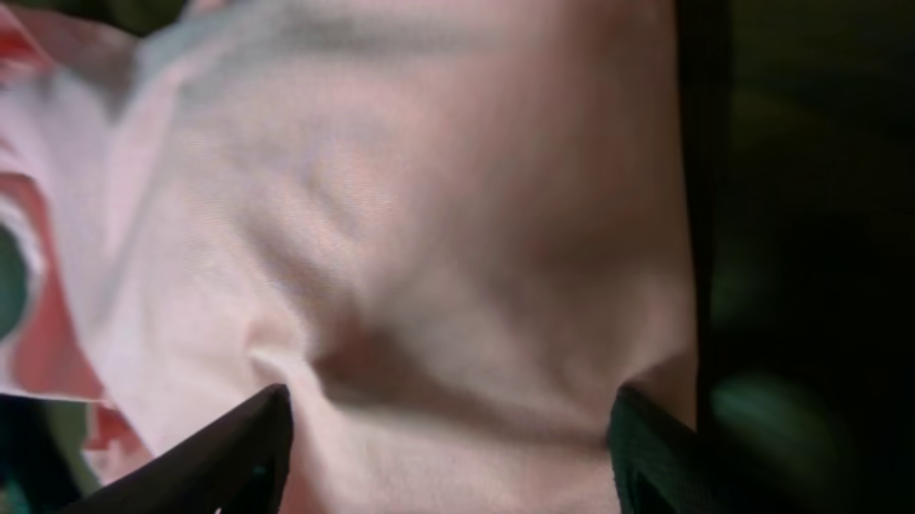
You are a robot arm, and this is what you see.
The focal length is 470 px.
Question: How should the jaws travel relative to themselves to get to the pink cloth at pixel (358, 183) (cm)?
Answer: 2.2 left, then 4.2 up, then 3.2 forward

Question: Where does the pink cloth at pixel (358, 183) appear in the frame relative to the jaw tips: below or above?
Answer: above

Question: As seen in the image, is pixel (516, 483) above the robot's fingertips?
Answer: no

